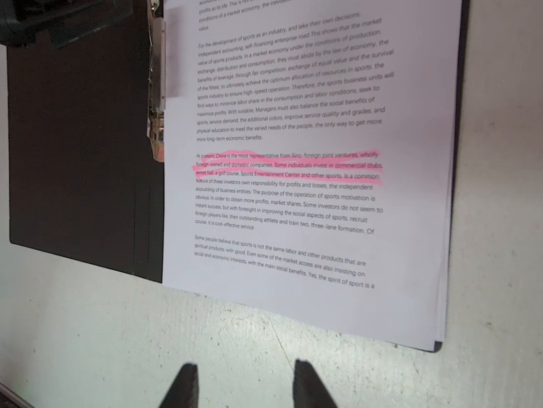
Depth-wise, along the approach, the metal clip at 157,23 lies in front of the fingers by 25.5cm.
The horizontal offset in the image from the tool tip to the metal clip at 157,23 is 7.2cm to the left.
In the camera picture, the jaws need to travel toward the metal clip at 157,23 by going up.
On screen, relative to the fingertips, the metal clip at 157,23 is higher.
